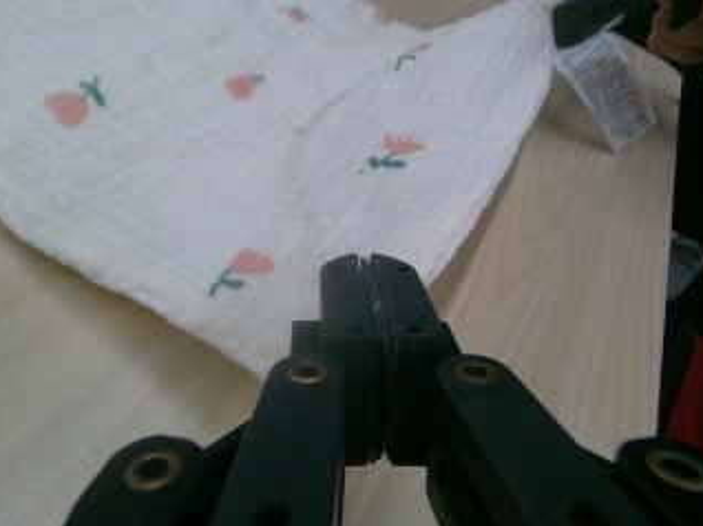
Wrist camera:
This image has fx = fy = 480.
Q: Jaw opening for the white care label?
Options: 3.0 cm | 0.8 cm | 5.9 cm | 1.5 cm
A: 3.0 cm
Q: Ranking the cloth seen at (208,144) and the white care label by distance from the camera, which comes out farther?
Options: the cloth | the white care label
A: the white care label
